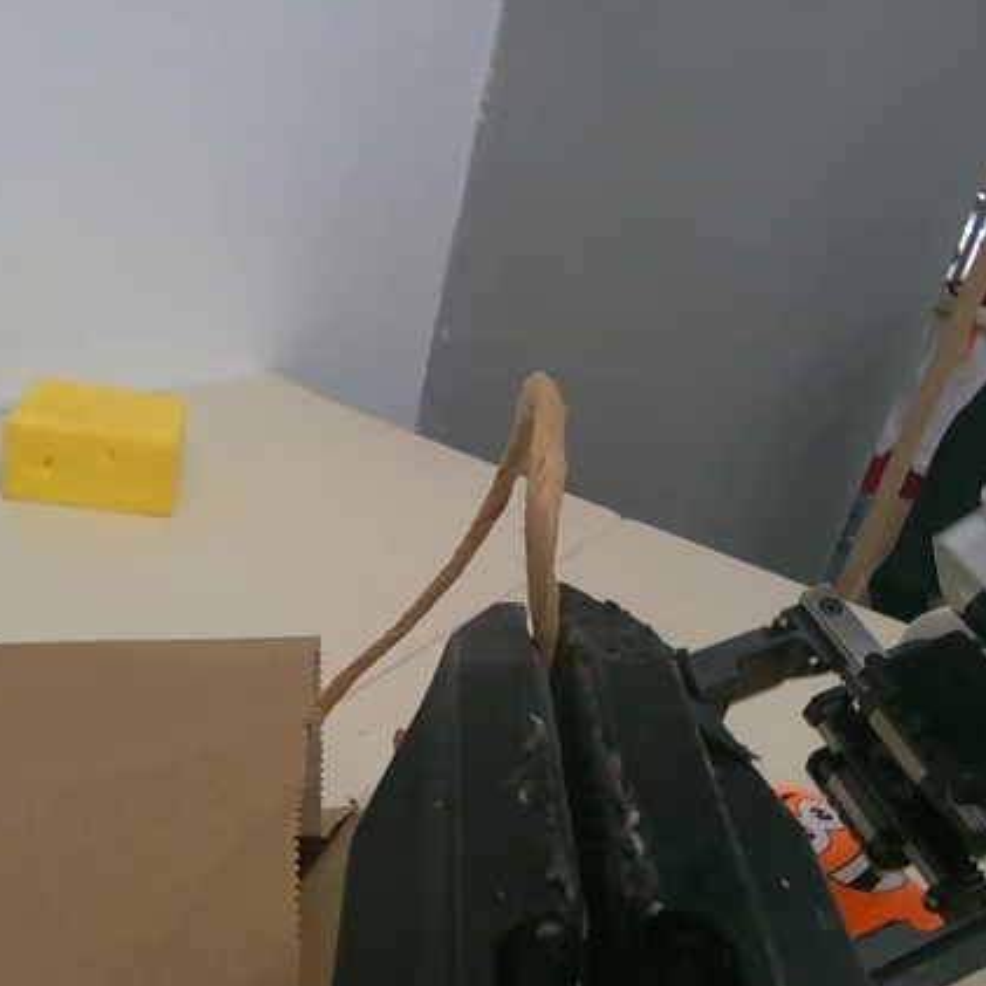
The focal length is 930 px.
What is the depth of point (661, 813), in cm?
6.1
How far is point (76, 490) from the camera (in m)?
0.538
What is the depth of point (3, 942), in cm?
10.4
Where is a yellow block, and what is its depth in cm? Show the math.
Pixel: (83, 443)
Edge pixels: (4, 435), (179, 457)
Apparent size = √((179 − 4)² + (457 − 435)²) = 176 px
Actual size ≈ 9.5 cm
Distance from the camera = focal length × actual size ÷ apparent size = 930 × 9.5 ÷ 176 = 50.2 cm
